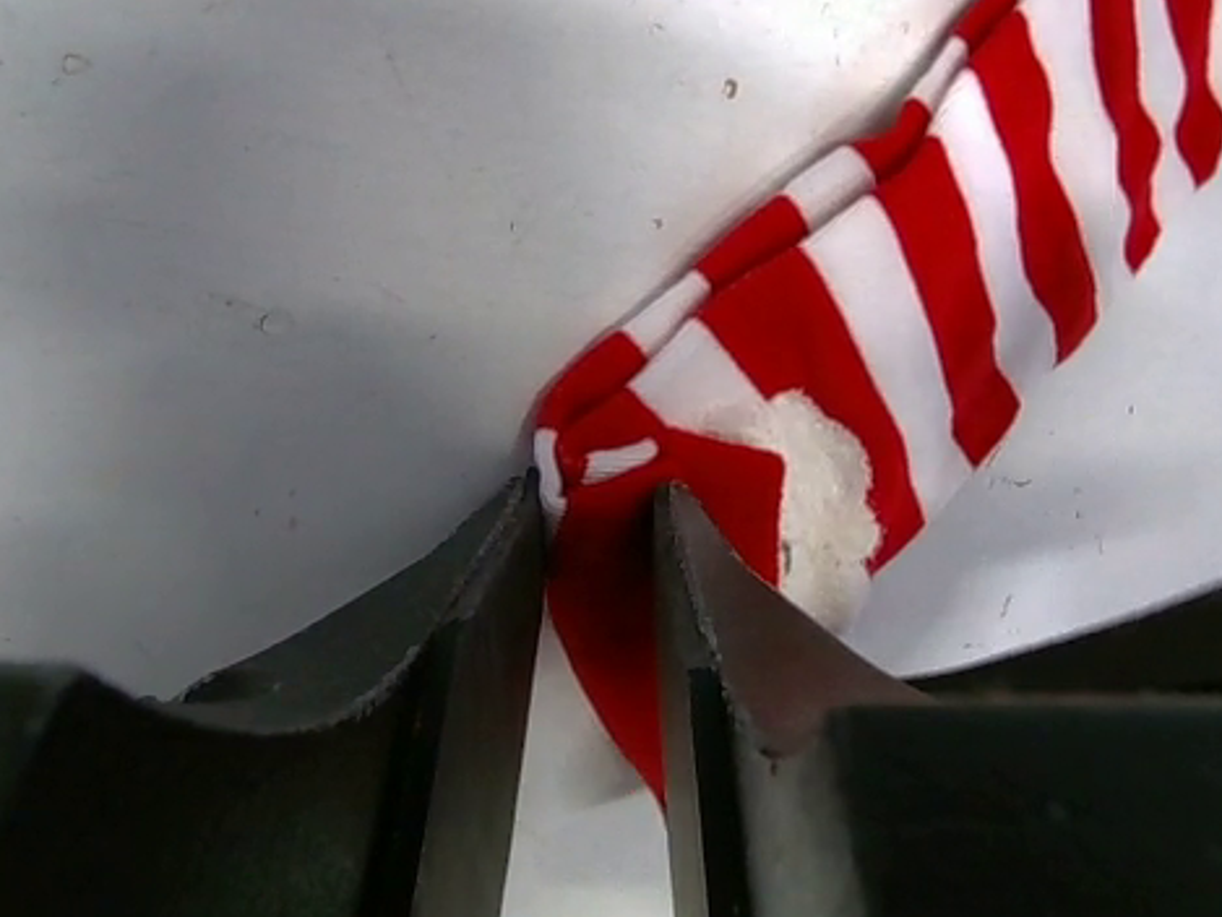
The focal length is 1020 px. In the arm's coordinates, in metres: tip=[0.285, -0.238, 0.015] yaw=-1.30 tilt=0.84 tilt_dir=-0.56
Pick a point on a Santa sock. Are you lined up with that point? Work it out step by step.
Santa sock: at (853, 347)
Where the gripper would land if lowered vertically: (589, 498)
Error right in the image: about 0.048 m
Error up in the image: about 0.016 m
Image right, in the arm's axes = (cos(yaw), sin(yaw)) = (cos(-1.30), sin(-1.30)) = (0.267, -0.964)
Image up, in the arm's axes = (-sin(yaw), cos(yaw)) = (0.964, 0.267)
Move = error right * image right + error up * image up = 0.048 * (0.267, -0.964) + 0.016 * (0.964, 0.267) = (0.028, -0.042) m
New position = tip + move = (0.285, -0.238) + (0.028, -0.042) = (0.313, -0.280) m
Distance to move = sqrt(0.028^2 + (-0.042)^2) = 0.050 m
Lined up (within 0.02 m)? 0.050 >= 0.02, so no
